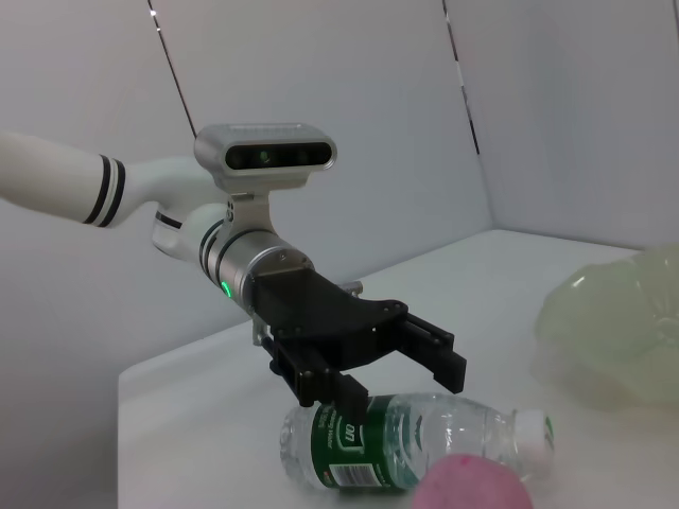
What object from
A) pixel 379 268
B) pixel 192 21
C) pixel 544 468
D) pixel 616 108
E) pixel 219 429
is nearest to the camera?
pixel 544 468

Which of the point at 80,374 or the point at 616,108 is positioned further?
the point at 80,374

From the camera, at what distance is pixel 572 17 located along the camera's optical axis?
716mm

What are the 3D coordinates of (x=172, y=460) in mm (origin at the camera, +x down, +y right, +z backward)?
(176, -149, -554)

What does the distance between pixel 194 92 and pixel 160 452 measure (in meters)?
0.468

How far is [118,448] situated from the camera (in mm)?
614

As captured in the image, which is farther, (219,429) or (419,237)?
(419,237)

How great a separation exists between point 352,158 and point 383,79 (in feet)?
0.396

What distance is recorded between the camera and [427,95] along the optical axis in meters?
0.948

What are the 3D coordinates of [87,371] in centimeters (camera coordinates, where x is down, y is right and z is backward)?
(15.1, -33.8, -84.6)

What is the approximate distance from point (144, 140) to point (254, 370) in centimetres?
33.8

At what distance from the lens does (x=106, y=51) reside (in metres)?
0.795

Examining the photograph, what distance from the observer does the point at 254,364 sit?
72.5 cm

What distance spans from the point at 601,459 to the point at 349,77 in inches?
25.53

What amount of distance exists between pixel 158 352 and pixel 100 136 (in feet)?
0.964

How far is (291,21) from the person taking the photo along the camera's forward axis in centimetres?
86.4

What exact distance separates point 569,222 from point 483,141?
0.192 meters

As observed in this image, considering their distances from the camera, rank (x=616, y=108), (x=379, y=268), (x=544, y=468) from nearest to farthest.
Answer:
(x=544, y=468) < (x=616, y=108) < (x=379, y=268)

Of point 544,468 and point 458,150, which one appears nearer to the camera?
point 544,468

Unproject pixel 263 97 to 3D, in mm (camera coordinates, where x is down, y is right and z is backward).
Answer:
(-215, -112, -869)

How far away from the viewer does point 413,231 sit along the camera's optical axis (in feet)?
3.216

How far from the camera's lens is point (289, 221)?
0.915 meters

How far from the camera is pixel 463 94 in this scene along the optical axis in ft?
3.156
